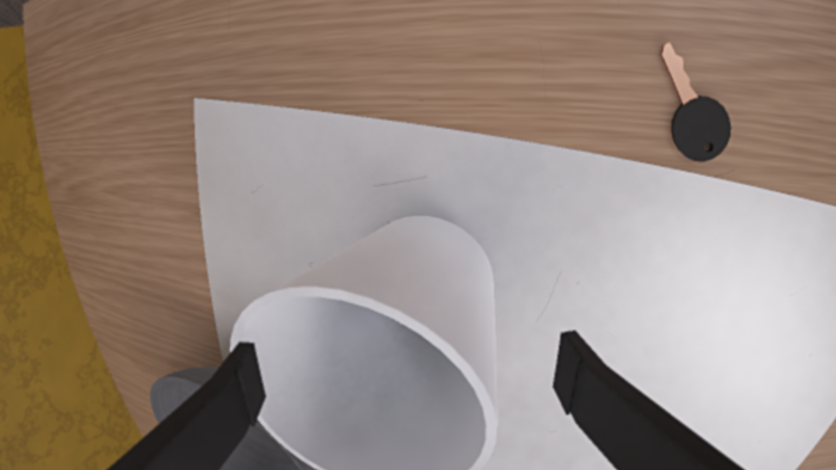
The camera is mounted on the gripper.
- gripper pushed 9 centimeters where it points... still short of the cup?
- no
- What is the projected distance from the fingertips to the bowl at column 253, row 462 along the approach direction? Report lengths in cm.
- Approximately 13.0 centimeters.
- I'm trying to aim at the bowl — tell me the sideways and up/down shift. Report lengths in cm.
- Slide 11.8 centimeters left and 19.4 centimeters down.
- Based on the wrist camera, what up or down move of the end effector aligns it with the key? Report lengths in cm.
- Move 7.2 centimeters up.
